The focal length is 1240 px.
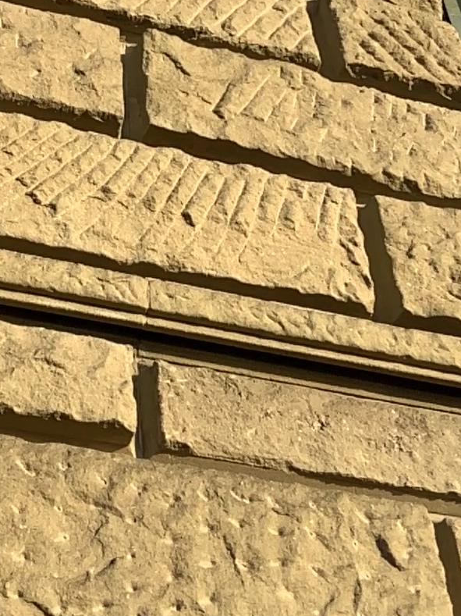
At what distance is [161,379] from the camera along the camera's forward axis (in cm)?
287

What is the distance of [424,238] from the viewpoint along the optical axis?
137 inches

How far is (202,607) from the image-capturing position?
2441mm

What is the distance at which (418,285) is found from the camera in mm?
3324

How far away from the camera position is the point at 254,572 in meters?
2.54

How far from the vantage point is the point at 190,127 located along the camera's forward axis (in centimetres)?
343

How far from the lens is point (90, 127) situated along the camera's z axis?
3279 mm

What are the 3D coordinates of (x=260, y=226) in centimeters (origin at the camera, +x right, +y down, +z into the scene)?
(8, -21, 327)

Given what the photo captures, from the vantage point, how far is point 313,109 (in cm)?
369

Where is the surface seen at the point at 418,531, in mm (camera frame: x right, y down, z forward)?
(404, 478, 2781)

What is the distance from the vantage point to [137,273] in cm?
300
